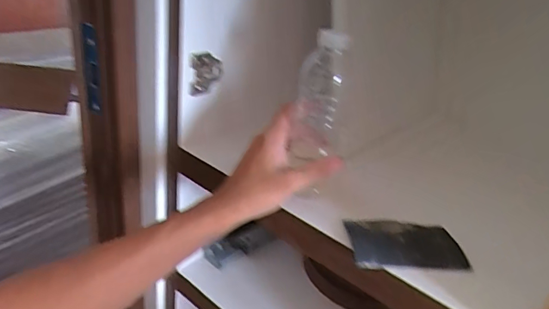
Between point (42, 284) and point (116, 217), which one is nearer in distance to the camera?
point (42, 284)

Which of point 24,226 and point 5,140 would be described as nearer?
point 5,140

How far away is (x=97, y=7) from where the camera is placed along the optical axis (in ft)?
1.748

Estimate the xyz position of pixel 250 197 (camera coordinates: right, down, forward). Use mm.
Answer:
(-24, 43, 431)

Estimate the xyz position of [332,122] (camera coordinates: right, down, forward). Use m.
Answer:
(0.058, -0.033, 0.439)

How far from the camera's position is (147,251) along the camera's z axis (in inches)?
15.83

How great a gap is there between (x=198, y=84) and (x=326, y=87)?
0.173 m

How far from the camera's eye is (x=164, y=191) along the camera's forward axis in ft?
1.987

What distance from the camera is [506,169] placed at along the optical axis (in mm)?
863

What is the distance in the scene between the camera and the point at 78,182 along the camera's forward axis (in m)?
1.030

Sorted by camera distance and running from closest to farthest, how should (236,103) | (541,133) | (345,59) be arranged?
(345,59) → (236,103) → (541,133)

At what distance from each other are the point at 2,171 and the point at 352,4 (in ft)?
2.574

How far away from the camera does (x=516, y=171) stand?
0.863m

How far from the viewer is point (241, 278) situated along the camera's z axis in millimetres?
671

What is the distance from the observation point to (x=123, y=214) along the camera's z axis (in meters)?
0.645

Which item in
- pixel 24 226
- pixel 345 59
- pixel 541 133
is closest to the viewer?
pixel 345 59

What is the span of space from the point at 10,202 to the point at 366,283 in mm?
864

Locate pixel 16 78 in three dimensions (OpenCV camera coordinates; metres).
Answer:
(-0.698, -0.205, 1.175)

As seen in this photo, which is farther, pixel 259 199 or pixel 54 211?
pixel 54 211

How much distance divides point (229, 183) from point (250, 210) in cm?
4.5

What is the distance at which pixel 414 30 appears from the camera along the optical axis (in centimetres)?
79.8

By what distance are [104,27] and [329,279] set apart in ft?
1.519

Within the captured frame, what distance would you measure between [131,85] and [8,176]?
0.517m
